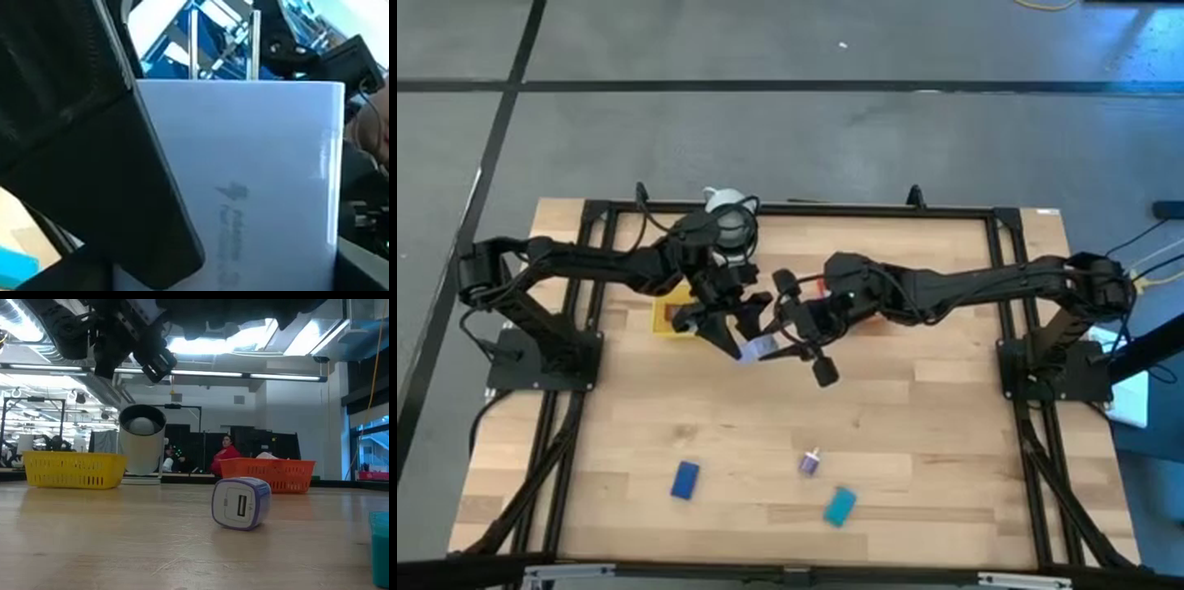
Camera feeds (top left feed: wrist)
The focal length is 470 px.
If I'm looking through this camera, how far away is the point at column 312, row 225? The depth is 10.3 cm.
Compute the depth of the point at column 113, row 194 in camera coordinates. 8.1 cm or so.
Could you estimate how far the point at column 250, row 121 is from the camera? Maybe 10.6 cm.
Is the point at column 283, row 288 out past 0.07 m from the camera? Yes.
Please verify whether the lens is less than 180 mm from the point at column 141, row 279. Yes.
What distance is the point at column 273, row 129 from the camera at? Roughly 10.6 cm.
